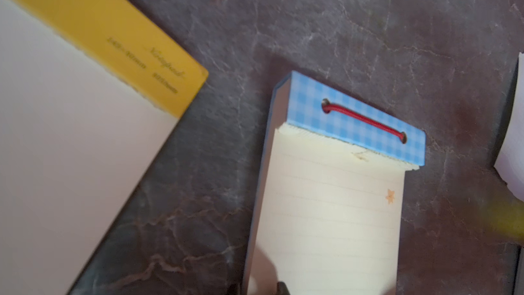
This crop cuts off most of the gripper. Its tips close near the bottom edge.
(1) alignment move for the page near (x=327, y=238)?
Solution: Roughly 3.3 centimeters right and 1.4 centimeters up.
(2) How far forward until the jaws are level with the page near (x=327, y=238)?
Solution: Roughly 1.7 centimeters ahead of the tips.
